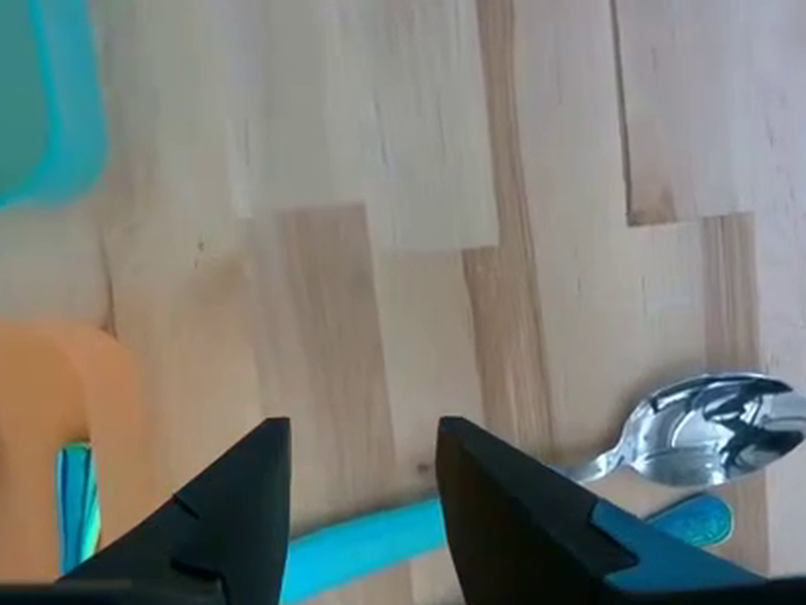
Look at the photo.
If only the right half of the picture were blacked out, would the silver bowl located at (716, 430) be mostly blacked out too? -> yes
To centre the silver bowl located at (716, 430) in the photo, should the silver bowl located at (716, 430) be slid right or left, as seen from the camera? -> left
